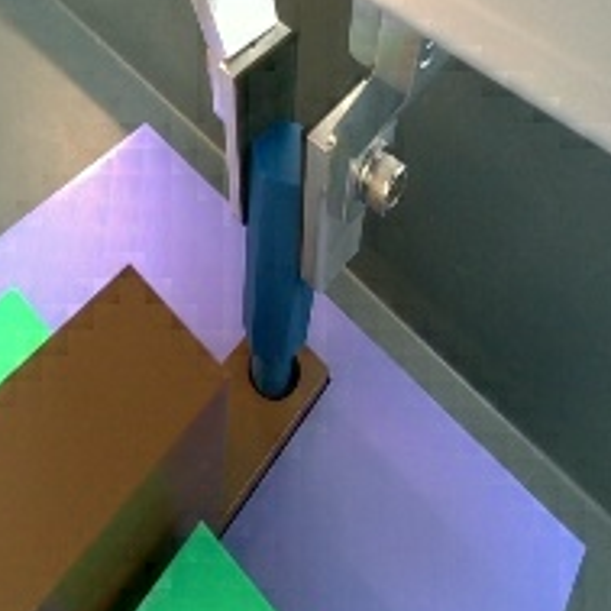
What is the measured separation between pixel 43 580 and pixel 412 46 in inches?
3.91

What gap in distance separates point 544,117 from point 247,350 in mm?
146

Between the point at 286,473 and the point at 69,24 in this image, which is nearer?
the point at 286,473

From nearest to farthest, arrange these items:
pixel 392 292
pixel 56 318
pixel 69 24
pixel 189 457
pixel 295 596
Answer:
pixel 189 457 < pixel 295 596 < pixel 56 318 < pixel 392 292 < pixel 69 24

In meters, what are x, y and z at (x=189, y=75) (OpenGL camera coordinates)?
(-0.073, 0.108, -0.314)

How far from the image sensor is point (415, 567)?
6.69 inches

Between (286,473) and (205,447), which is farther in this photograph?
(286,473)

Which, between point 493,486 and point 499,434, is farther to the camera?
point 499,434

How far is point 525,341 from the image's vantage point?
25.3 centimetres

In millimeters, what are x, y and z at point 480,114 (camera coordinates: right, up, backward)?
(78, 64, -235)

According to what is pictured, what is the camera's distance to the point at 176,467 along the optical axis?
0.099m

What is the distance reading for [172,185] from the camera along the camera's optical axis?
227mm

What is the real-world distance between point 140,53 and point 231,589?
299 millimetres

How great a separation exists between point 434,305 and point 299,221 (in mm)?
154

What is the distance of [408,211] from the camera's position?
10.49 inches

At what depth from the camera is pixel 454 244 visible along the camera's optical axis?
0.848ft

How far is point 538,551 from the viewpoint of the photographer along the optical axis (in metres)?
0.181

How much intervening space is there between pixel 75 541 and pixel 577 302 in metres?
0.225

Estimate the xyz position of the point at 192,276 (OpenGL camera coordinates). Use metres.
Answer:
(-0.047, 0.009, -0.207)

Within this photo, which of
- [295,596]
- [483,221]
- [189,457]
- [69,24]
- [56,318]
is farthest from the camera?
[69,24]

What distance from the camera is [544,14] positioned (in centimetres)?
6.5

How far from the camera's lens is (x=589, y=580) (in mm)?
238
